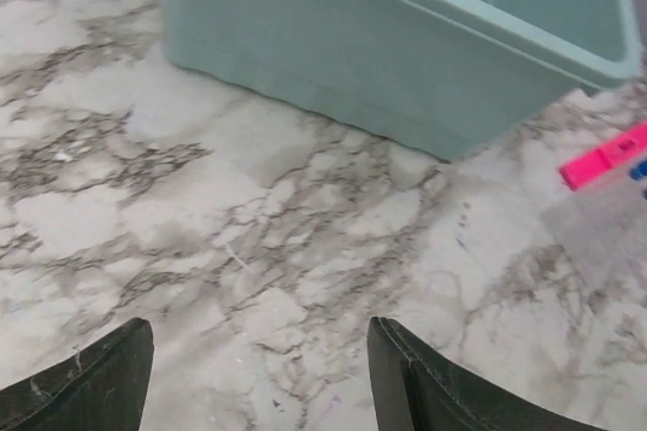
Should the end effector go left or right so it's aligned with the teal bin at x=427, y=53? Easy: right.
Guess how far the teal bin is from the lens. A rough figure will do. Its depth is about 30cm.
